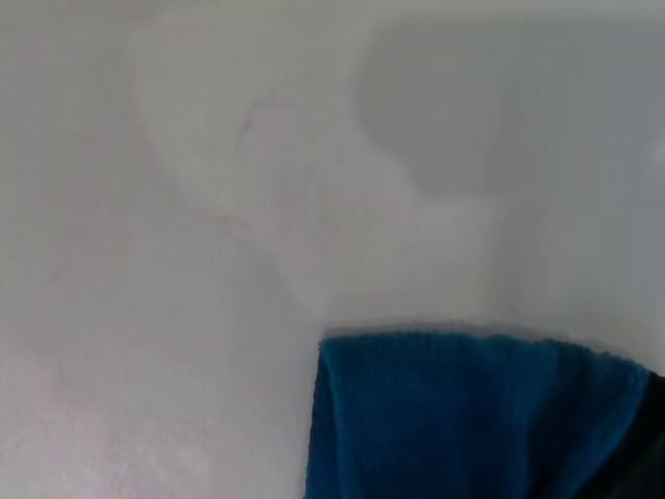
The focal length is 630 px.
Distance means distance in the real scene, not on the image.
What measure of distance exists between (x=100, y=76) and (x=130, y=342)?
0.083 meters

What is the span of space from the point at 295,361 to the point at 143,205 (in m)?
0.070

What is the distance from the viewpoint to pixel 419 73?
0.689 ft

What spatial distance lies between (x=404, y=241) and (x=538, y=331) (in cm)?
5.7

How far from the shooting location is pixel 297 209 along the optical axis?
0.673ft

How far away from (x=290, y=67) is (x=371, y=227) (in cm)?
5.8

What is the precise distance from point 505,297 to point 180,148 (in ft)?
0.392

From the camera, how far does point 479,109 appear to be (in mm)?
215

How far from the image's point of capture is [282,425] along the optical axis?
209 millimetres

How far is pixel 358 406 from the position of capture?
205 millimetres

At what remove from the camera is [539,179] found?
0.219 meters

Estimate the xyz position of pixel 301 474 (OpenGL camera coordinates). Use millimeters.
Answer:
(-13, -74, -210)

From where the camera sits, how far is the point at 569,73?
220 mm

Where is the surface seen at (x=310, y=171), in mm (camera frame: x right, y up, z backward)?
(-10, 26, -205)

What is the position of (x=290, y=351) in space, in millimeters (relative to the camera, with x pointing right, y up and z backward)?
(-16, -33, -208)

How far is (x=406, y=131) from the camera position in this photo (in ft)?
0.689

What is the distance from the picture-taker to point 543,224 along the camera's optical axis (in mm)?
220
